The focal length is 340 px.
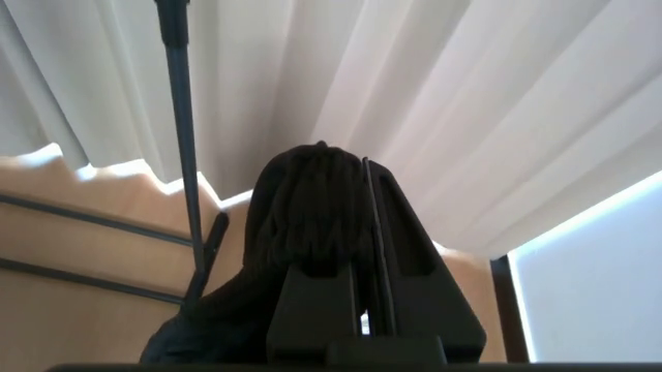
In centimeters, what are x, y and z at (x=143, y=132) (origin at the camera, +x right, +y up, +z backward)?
(-50.2, 14.8, -88.3)

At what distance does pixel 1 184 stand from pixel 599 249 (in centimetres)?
168.3

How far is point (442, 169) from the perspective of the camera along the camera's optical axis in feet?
2.957

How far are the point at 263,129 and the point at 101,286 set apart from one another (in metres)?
0.589

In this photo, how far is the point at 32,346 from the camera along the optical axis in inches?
29.75

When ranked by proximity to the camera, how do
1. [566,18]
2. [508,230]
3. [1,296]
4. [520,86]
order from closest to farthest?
[566,18]
[520,86]
[1,296]
[508,230]

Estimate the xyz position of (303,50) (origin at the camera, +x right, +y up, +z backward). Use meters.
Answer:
(-0.054, 0.270, -0.652)

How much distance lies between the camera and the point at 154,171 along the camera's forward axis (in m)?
1.019

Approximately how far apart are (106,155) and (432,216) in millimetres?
1030

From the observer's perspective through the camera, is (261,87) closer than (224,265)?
Yes

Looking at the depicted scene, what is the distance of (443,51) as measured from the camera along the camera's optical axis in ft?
2.009

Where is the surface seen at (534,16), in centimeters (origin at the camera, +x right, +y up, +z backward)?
(33.3, 28.3, -54.3)

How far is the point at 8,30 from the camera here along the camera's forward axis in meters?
0.647

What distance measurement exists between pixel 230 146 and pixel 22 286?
61.7cm

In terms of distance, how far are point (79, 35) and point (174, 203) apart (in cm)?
51.6

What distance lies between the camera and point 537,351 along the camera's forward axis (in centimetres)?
100.6

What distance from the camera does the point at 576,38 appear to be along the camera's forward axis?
1.852ft

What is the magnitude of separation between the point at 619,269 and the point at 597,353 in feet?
0.730

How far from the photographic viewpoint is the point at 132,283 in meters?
0.885

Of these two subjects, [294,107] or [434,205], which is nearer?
[294,107]

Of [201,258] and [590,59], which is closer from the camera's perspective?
[590,59]

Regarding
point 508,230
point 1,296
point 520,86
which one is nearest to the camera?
point 520,86

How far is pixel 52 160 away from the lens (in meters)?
1.015
